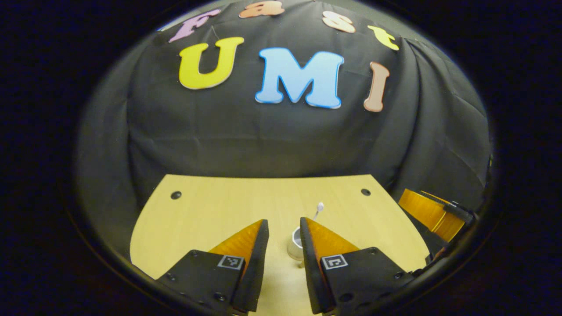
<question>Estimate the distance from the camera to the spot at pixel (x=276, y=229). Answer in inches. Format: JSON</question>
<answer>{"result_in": 16.2}</answer>
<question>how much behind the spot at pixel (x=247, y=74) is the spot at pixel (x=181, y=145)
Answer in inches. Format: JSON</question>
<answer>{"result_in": 3.4}</answer>
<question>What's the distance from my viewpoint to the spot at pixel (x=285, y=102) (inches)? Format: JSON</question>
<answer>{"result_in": 22.7}</answer>
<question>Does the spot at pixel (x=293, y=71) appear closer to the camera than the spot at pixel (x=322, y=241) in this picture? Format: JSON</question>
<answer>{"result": false}</answer>
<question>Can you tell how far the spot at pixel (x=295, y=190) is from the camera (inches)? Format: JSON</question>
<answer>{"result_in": 23.8}</answer>
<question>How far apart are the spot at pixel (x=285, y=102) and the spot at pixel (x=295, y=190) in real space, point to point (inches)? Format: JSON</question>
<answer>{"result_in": 17.6}</answer>
